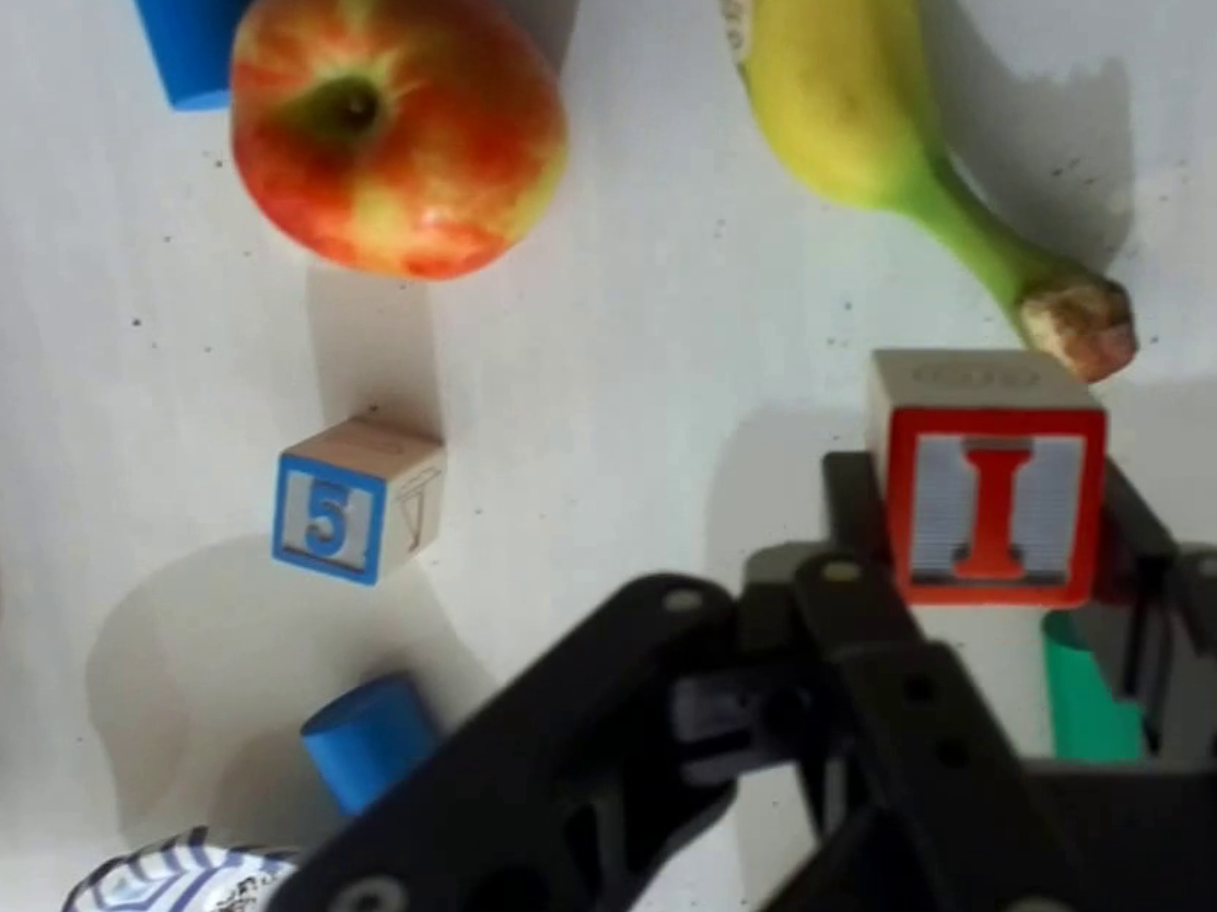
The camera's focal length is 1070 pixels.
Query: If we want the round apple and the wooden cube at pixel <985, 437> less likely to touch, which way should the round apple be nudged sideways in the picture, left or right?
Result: left
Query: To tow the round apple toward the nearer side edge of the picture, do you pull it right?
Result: no
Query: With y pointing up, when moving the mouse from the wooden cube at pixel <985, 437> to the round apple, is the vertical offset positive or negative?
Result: positive
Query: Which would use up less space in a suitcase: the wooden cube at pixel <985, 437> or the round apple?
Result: the wooden cube
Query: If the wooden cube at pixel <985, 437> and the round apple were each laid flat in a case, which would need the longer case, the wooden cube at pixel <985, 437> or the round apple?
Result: the round apple
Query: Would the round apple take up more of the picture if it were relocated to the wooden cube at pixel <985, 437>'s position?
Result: yes
